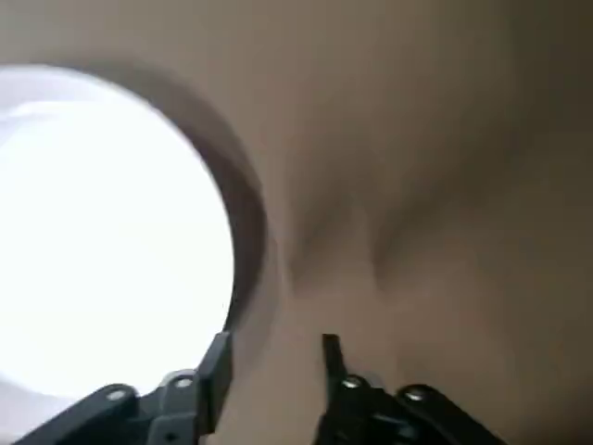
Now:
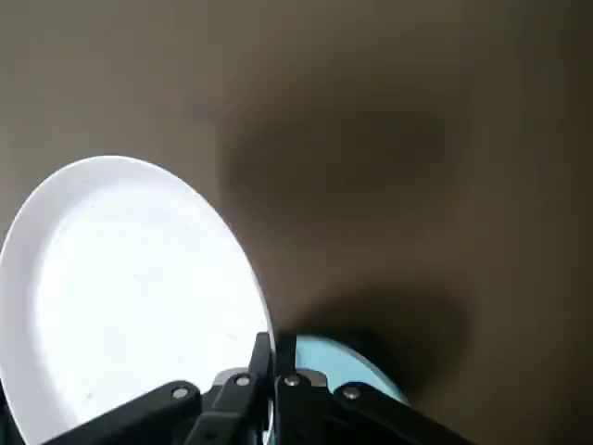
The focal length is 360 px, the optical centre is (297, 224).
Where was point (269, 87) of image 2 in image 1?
[317, 157]
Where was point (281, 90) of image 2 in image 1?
[339, 155]
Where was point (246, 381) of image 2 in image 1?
on the gripper
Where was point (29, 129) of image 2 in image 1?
out of view
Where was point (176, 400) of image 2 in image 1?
on the gripper
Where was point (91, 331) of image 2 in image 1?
out of view
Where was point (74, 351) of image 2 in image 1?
out of view
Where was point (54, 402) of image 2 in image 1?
out of view
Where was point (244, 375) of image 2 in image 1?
on the gripper
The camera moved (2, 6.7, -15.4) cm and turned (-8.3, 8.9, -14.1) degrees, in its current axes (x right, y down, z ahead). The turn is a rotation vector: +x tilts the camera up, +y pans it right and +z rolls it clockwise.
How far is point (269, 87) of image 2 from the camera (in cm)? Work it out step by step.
Same point in image 1: (317, 157)
Lens distortion: small
Without the rotation = (317, 157) rotated by (8.3, -8.9, 14.1) degrees = (284, 102)
Parallax in x = 284 - 269 = 15 px
Pixels from centre = 284 - 297 = -13 px
Depth = (focal length * move right - pixels from centre * move ahead) / parallax = (360 * 2 - (-13) * (-15.4)) / 15 = (720 - 200.2) / 15 = 519.8 / 15 = 34.7 cm
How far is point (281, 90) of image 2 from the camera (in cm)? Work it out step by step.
Same point in image 1: (339, 155)
Lens distortion: small
Without the rotation = (339, 155) rotated by (8.3, -8.9, 14.1) degrees = (306, 106)
Parallax in x = 306 - 281 = 25 px
Pixels from centre = 306 - 297 = 9 px
Depth = (focal length * move right - pixels from centre * move ahead) / parallax = (360 * 2 - 9 * (-15.4)) / 25 = (720 - (-138.6)) / 25 = 858.6 / 25 = 34.3 cm
